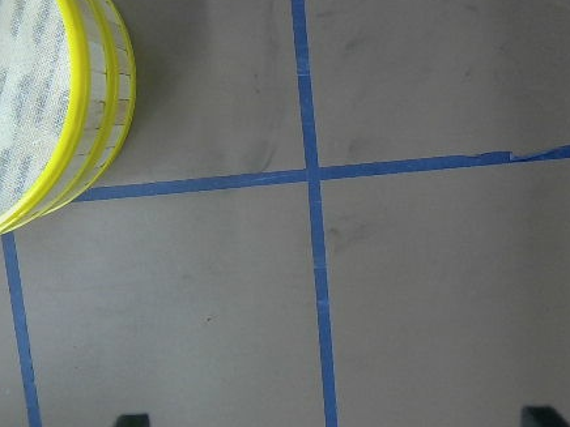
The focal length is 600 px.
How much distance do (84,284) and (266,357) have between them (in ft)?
0.515

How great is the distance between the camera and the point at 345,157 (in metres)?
0.467

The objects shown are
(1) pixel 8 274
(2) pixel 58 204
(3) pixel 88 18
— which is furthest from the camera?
(1) pixel 8 274

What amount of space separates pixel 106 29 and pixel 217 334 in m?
0.248

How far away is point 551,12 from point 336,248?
0.794 feet

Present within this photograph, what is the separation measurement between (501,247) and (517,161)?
69 millimetres

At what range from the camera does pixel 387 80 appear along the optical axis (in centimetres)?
45.7

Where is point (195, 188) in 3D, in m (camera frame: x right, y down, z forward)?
(-0.070, -0.019, 0.472)

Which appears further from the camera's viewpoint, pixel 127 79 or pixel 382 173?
pixel 382 173

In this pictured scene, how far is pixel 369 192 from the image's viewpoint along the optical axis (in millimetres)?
472

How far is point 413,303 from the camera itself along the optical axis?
0.486 m

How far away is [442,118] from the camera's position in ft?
1.516

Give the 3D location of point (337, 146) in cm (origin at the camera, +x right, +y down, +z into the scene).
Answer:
(4.1, -5.2, 46.6)

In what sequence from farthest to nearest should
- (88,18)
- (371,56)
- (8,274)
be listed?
(8,274), (371,56), (88,18)

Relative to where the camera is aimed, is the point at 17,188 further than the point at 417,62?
No

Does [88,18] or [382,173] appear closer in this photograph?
[88,18]

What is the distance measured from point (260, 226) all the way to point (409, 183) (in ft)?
0.398

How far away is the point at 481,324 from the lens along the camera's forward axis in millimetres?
489

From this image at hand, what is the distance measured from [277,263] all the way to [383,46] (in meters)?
0.187

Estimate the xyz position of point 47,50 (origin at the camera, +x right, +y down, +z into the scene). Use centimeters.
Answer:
(-14.6, -10.1, 37.0)

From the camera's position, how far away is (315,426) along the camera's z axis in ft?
1.654

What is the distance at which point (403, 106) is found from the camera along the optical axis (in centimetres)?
46.1

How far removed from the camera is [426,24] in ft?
1.478
